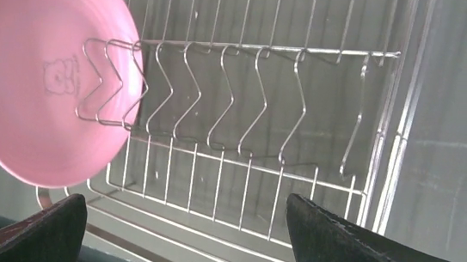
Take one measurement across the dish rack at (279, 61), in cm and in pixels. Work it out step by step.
Actual span ≈ 28.7 cm
Opposite edges: (78, 118), (401, 144)
Span in the image = √((401 − 78)² + (144 − 118)²) = 324 px
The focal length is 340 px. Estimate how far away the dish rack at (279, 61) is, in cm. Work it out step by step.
Depth = focal length × actual span ÷ span in the image = 340 × 28.7 ÷ 324 = 30.1 cm
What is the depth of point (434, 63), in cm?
26.0
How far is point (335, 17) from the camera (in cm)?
29.5
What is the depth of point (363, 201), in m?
0.291
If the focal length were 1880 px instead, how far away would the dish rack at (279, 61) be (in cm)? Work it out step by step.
Depth = focal length × actual span ÷ span in the image = 1880 × 28.7 ÷ 324 = 166.5 cm
